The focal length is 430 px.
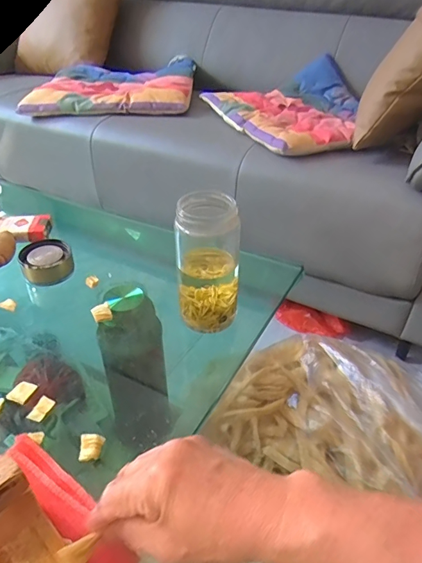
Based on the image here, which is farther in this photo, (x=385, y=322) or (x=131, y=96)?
(x=131, y=96)

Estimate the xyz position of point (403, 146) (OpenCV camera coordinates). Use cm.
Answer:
(42.4, -29.8, 95.9)

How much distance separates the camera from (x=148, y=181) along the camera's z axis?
1009mm

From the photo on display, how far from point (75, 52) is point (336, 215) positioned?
1031mm

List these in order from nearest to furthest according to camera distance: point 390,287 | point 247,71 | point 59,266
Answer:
1. point 59,266
2. point 390,287
3. point 247,71

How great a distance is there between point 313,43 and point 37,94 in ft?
2.345

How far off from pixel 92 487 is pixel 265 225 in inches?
23.57

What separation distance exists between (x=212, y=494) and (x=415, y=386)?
30.04 inches

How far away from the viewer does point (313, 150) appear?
0.854 meters

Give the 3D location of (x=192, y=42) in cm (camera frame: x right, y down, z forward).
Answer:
(-5.5, -72.5, 131.9)

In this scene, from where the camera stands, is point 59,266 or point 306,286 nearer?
point 59,266

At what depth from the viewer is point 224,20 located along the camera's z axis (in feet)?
3.968

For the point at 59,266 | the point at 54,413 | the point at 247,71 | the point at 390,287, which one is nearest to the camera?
the point at 59,266

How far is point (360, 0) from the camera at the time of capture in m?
1.122

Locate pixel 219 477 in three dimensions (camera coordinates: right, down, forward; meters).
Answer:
(0.006, 0.127, 0.282)

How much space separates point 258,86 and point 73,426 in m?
1.055

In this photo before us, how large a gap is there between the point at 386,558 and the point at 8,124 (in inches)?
50.86

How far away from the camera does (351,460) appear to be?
731 mm

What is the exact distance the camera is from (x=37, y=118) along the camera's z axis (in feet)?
3.732

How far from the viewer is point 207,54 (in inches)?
51.87

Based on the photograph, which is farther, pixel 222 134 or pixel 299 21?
pixel 299 21

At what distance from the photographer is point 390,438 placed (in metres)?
0.758

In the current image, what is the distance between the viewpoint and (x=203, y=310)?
0.487 metres
